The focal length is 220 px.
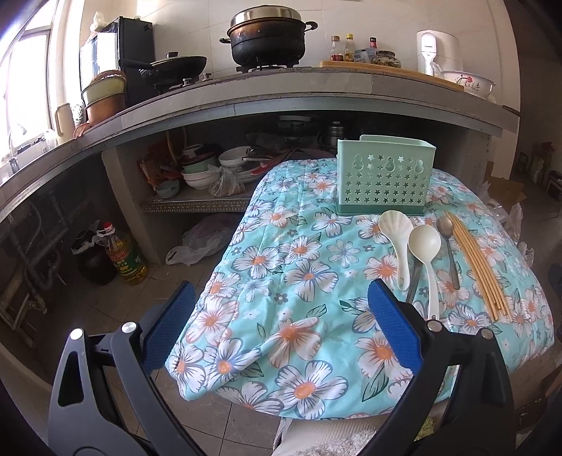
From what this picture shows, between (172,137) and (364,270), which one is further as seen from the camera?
(172,137)

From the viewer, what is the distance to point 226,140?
1.10m

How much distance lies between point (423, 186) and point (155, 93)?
0.98 meters

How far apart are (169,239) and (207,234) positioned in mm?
225

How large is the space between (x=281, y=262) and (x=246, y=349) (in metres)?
0.14

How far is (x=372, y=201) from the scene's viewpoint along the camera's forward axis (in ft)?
1.23

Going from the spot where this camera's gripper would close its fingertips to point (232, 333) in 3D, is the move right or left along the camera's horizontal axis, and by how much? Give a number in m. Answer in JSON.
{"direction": "left", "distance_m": 0.054}

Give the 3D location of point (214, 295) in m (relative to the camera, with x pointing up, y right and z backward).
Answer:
(-0.095, -0.089, -0.263)

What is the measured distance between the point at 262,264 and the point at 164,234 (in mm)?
929

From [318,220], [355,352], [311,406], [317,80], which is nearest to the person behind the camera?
[311,406]

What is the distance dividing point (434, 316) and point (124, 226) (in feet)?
4.08

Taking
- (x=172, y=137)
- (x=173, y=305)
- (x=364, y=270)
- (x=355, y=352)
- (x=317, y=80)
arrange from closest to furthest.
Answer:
(x=173, y=305), (x=355, y=352), (x=364, y=270), (x=317, y=80), (x=172, y=137)

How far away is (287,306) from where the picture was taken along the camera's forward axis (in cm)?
23.8

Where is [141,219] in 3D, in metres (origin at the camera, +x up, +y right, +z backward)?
(0.016, -0.662, -0.859)

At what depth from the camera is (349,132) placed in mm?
928

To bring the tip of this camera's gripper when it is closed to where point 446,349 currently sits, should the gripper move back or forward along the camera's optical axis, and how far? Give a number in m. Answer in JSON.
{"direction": "back", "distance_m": 0.082}

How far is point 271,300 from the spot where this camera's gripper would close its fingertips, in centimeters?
12.7

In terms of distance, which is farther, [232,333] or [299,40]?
[299,40]

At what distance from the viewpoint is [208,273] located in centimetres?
96.4

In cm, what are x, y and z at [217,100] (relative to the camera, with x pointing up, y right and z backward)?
(33.0, -17.5, -49.2)

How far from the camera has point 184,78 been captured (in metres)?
0.68

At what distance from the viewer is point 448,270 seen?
24.9cm

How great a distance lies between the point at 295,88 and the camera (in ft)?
1.50

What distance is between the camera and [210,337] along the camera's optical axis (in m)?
0.20

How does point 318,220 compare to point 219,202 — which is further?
point 219,202

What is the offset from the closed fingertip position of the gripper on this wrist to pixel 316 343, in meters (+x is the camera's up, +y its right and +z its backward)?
(-0.090, 0.035, -0.066)

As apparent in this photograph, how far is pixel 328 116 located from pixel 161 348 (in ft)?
3.41
